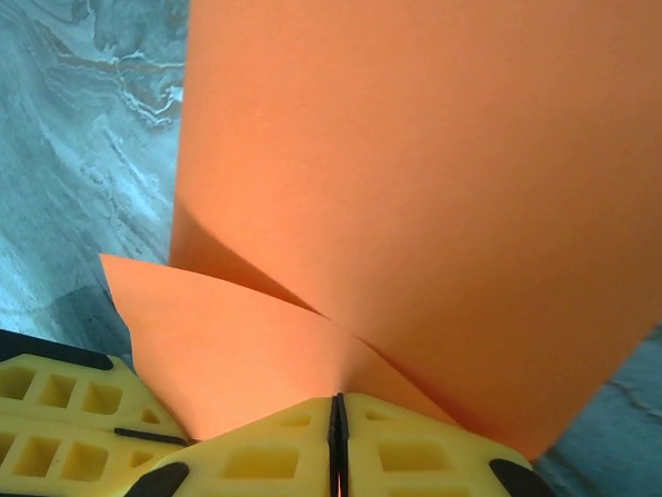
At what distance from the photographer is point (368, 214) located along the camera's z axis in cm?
7.6

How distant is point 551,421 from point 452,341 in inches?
0.75

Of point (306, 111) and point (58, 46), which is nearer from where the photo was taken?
point (306, 111)

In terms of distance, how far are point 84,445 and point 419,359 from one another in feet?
0.342

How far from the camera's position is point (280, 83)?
0.080m

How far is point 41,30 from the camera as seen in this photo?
13.1cm

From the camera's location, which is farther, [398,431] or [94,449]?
[94,449]

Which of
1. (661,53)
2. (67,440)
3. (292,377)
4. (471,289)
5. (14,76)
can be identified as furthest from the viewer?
(14,76)

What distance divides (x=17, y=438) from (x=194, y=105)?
0.102m

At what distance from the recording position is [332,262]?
84mm

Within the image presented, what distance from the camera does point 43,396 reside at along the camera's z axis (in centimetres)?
12.9

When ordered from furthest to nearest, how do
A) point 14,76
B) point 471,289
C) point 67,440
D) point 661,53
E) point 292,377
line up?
point 14,76, point 67,440, point 292,377, point 471,289, point 661,53

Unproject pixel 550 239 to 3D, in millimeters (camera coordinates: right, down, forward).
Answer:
(31, -1, 60)

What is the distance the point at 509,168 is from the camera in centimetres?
6.0

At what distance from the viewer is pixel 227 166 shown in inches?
3.69

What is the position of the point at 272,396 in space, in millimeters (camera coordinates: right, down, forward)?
(-14, 36, 106)

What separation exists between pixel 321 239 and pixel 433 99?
33mm

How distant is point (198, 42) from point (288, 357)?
0.070 m

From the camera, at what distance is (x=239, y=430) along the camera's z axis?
0.074 metres

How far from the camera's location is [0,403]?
4.79 inches

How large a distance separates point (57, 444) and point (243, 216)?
3.51 inches

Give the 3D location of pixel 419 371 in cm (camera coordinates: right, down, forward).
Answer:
(1.6, 2.3, 7.9)

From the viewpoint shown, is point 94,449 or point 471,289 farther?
point 94,449
